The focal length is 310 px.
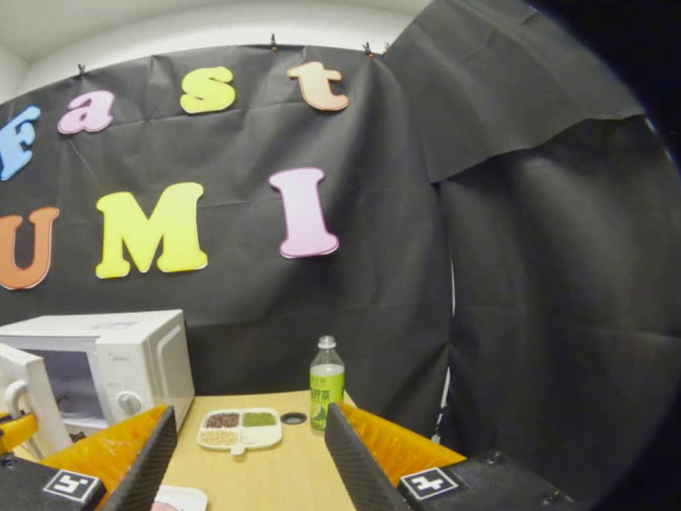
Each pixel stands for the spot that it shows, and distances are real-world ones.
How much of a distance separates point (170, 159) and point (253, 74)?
1.567ft

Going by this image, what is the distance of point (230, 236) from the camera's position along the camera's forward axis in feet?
2.52

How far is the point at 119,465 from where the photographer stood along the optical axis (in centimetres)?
5.8

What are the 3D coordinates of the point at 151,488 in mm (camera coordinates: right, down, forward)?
(-61, 99, 63)

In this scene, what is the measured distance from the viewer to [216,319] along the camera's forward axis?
723mm

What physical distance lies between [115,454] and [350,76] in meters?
1.23

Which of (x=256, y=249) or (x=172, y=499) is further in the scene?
(x=256, y=249)

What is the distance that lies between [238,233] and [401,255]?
458 mm

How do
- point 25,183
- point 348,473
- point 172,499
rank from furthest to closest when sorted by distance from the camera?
point 25,183
point 172,499
point 348,473

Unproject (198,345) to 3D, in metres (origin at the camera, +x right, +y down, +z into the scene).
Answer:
(-0.363, 0.268, 0.696)

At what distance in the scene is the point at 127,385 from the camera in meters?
0.33

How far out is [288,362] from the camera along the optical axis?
757mm

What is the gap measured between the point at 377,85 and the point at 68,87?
3.752 feet

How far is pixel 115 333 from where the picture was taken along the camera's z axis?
376 mm

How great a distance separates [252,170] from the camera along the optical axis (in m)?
0.81

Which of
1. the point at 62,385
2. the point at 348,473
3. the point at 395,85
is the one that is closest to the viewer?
the point at 348,473

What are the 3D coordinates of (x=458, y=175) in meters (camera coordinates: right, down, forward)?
(0.352, -0.254, 0.791)

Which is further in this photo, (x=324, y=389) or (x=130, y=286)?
(x=130, y=286)

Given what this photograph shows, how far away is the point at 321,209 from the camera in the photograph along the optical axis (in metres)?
0.83

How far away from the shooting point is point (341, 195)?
0.85 m

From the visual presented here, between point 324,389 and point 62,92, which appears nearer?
point 324,389

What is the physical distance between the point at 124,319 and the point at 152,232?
31.7cm

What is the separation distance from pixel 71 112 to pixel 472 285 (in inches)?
55.86
